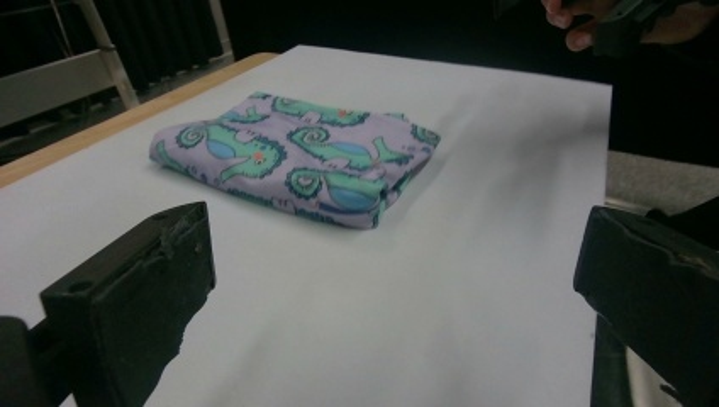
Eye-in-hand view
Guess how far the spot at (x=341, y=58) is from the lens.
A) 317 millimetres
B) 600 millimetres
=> B
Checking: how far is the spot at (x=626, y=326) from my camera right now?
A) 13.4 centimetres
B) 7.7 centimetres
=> B
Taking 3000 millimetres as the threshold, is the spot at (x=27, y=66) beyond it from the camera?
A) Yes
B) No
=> B
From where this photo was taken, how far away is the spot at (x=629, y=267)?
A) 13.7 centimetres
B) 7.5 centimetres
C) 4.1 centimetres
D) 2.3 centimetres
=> B
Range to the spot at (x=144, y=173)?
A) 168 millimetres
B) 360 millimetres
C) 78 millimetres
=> B
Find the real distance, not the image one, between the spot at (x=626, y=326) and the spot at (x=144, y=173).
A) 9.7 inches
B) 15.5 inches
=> B
